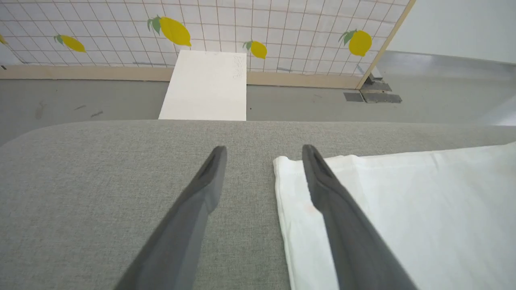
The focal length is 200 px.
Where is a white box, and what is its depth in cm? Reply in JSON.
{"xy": [205, 87], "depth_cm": 57.8}
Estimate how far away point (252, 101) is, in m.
0.764
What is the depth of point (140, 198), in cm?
19.0
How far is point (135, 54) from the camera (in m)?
0.666
